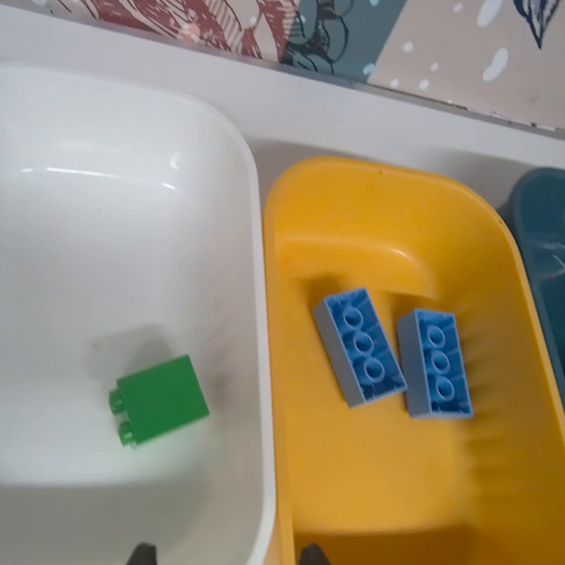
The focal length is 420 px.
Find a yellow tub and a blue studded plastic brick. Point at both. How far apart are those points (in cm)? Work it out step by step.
Yellow tub: at (446, 518), depth: about 25.3 cm
Blue studded plastic brick: at (369, 374), depth: about 25.7 cm
Difference in the image plane: about 9.4 cm
Depth difference = 25.7 - 25.3 = 0.4 cm
Total distance = sqrt(difference in the image plane^2 + depth difference^2) = sqrt(9.4^2 + 0.4^2) = 9.4 cm
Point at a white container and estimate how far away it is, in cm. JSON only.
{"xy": [70, 262], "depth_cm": 24.8}
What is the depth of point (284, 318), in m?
0.27
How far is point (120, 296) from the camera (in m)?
0.25
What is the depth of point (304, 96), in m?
0.34
